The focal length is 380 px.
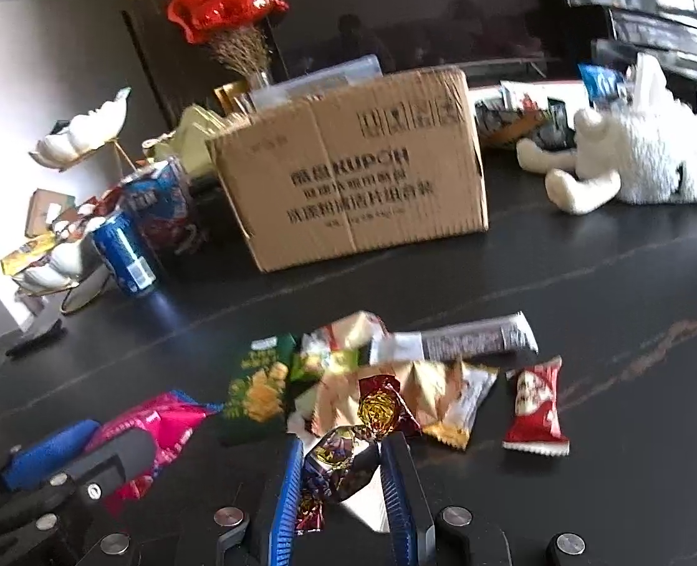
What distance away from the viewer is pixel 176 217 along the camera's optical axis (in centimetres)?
48.4

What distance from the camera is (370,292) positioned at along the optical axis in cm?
32.3

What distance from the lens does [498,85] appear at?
1263 millimetres

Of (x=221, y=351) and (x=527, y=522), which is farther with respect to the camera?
(x=221, y=351)

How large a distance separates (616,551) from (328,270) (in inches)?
12.72

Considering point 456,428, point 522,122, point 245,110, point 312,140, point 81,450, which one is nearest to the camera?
point 81,450

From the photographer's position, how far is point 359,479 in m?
0.105

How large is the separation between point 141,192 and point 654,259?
22.90 inches

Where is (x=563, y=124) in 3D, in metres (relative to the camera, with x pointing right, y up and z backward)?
(0.314, 0.247, -0.472)

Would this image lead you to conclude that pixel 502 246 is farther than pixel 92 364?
No

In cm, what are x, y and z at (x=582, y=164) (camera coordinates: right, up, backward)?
(27.7, 15.1, -38.4)

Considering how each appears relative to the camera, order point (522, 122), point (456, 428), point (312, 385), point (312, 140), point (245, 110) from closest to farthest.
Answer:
point (456, 428) < point (312, 385) < point (312, 140) < point (522, 122) < point (245, 110)

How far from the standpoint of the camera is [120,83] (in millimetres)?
2718

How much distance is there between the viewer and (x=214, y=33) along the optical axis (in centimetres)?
129.6

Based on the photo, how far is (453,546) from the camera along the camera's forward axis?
6.4 centimetres

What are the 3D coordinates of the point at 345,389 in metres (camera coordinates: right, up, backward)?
(-0.002, -0.057, -0.201)

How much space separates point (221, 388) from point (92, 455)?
0.565ft

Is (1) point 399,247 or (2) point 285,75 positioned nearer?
(1) point 399,247

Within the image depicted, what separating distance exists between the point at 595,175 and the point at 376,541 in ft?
1.379

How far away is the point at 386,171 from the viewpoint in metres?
0.322

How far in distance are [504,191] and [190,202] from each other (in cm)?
40.7

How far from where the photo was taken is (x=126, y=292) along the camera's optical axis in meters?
0.453

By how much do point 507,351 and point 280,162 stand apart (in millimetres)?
238
